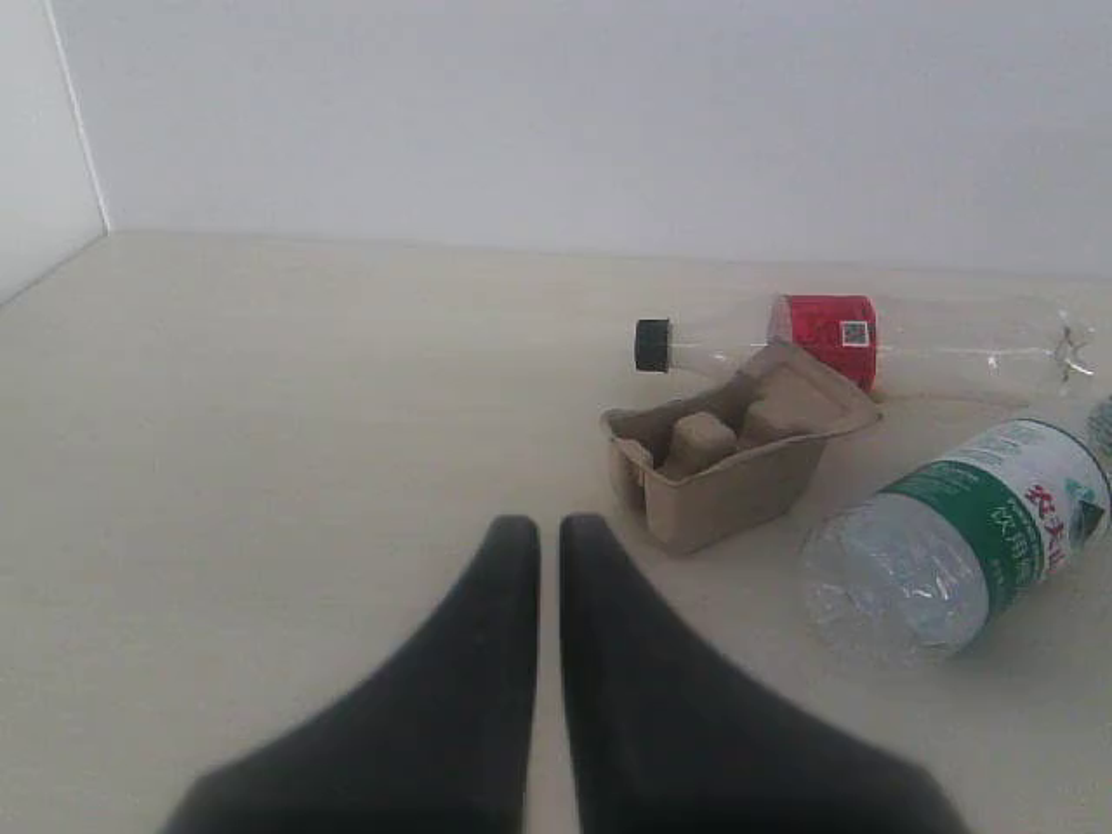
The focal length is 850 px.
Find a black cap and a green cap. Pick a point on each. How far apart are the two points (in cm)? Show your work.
Black cap: at (652, 344), depth: about 50.5 cm
Green cap: at (1102, 424), depth: about 47.6 cm
Difference in the image plane: about 24.8 cm
Depth difference = 50.5 - 47.6 = 2.9 cm
Total distance = sqrt(difference in the image plane^2 + depth difference^2) = sqrt(24.8^2 + 2.9^2) = 25.0 cm
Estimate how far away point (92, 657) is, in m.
0.346
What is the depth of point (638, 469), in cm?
39.2
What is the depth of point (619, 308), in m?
0.619
